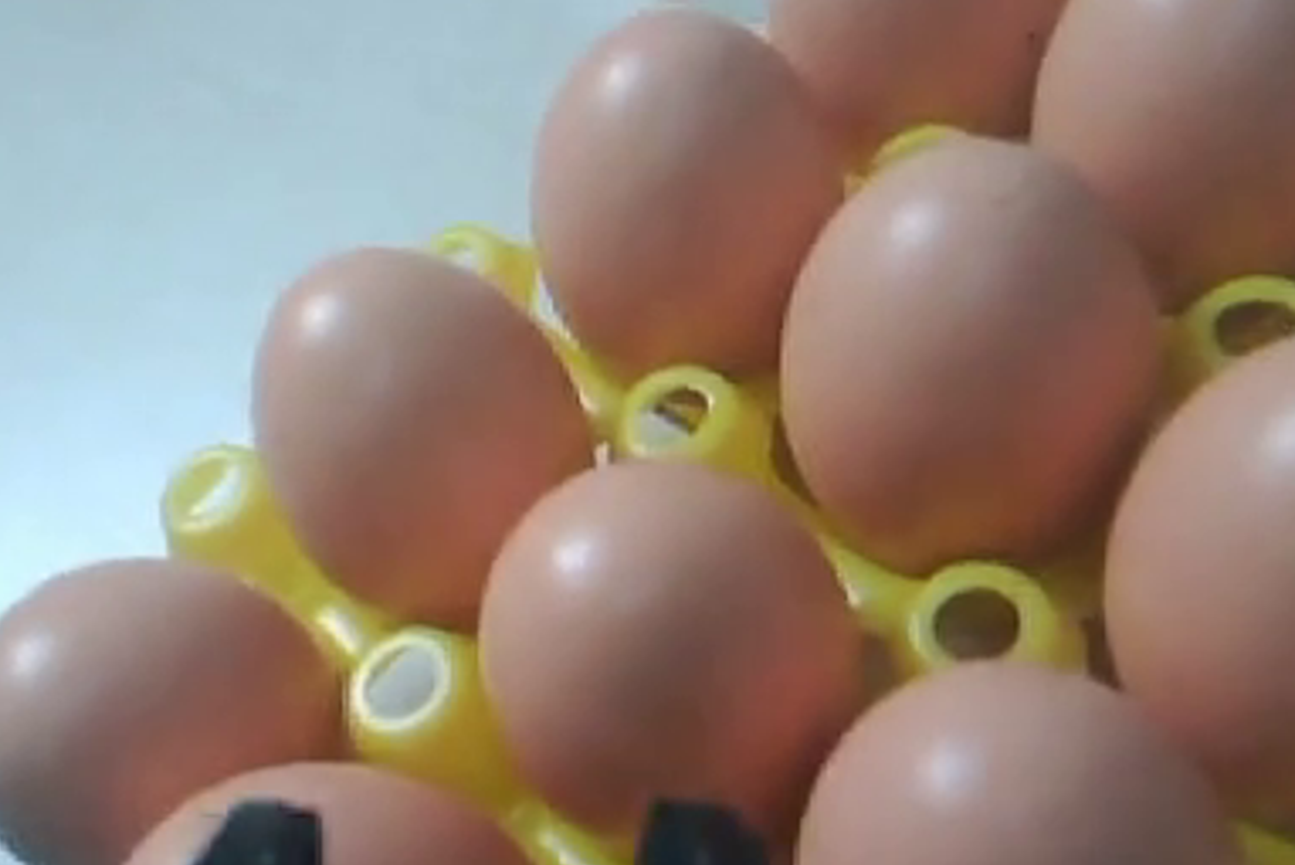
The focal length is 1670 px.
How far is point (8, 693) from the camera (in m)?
0.195
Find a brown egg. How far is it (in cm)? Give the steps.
Location: (689, 171)
Opposite edges: (610, 361), (745, 28)
Size in the image = √((745 - 610)² + (361 - 28)²) = 359 px
Actual size ≈ 4.7 cm
Distance from the camera = focal length · actual size / size in the image = 1670 · 4.7 / 359 = 21.9 cm
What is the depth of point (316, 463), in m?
0.210
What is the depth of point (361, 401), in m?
0.205
